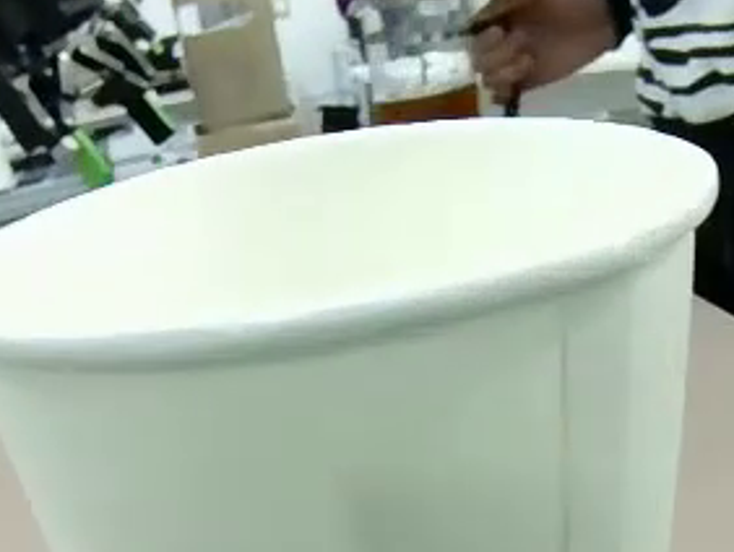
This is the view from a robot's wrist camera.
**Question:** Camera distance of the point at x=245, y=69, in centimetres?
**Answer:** About 82.1 centimetres.

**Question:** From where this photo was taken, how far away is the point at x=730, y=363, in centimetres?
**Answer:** About 42.1 centimetres.

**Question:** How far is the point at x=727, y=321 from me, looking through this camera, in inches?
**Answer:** About 18.4 inches.

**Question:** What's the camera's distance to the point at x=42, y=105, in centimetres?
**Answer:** About 63.7 centimetres.

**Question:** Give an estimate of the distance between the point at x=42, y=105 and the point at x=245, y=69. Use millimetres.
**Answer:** About 228 millimetres.

